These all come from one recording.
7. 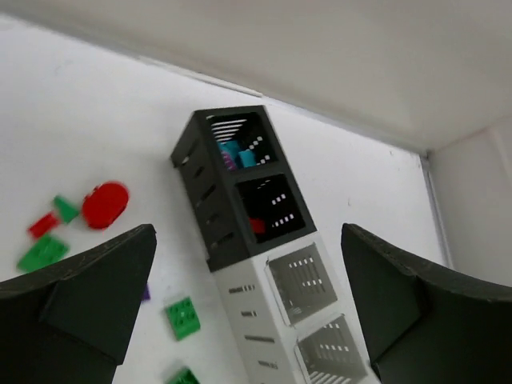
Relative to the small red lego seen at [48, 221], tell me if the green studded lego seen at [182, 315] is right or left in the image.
right
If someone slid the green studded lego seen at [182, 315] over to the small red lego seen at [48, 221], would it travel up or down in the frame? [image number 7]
up
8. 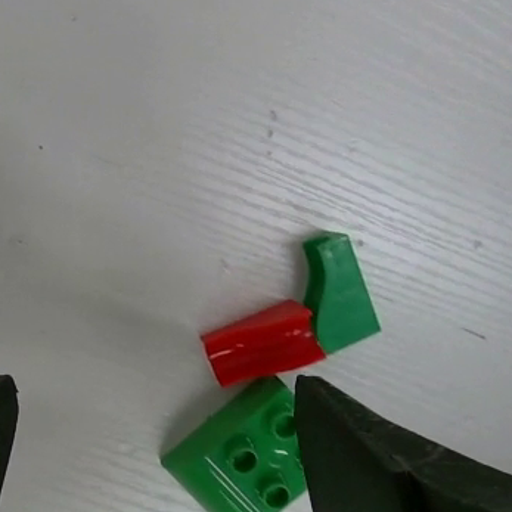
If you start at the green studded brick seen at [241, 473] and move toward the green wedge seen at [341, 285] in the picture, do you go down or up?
up
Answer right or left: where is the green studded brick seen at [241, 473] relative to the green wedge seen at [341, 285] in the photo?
left
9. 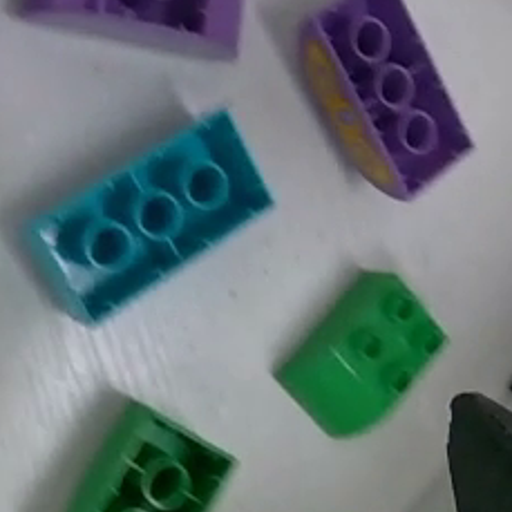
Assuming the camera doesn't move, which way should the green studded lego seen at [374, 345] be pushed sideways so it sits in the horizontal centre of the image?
left
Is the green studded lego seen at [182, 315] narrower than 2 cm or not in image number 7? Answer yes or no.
no
